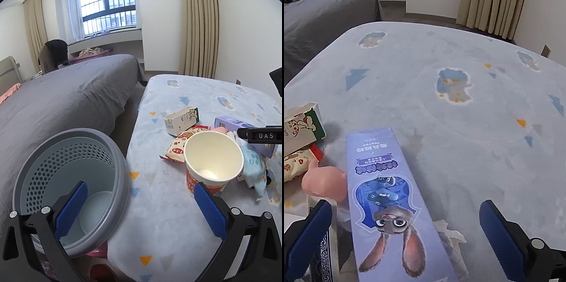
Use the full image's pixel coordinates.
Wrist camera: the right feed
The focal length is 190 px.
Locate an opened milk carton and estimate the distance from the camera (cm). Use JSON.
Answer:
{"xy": [291, 132], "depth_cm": 15.8}

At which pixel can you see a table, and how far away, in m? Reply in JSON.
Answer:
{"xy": [465, 117], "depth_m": 0.227}

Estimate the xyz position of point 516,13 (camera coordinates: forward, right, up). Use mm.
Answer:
(1214, 825, 1112)

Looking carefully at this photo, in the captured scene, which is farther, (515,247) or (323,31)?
(323,31)

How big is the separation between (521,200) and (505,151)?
0.194 feet

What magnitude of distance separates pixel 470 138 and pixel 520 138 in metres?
0.07

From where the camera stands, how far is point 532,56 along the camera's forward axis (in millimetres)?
378

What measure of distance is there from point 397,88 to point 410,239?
20.8cm

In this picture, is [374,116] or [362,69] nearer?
[374,116]

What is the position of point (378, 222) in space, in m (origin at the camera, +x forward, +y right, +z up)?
(0.091, -0.024, -0.043)

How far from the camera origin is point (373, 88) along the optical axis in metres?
0.25

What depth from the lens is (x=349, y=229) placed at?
109mm

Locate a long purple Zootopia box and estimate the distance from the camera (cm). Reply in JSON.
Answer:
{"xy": [394, 216], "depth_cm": 9.5}

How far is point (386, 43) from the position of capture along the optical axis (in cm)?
33.1

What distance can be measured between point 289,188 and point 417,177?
0.14 metres

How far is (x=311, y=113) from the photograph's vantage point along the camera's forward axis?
0.537ft

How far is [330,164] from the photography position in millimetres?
175

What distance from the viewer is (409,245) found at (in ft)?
0.26

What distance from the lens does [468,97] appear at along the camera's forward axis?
0.25 m

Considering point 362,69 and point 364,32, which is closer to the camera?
point 362,69
